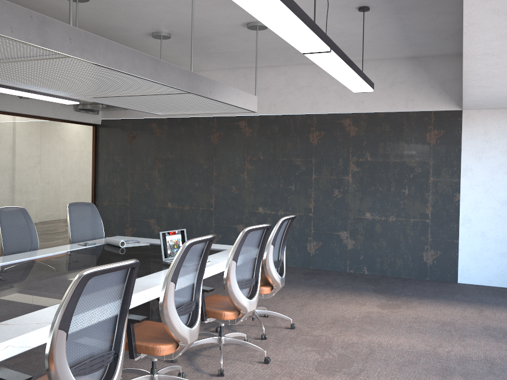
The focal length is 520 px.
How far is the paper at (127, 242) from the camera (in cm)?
580.8
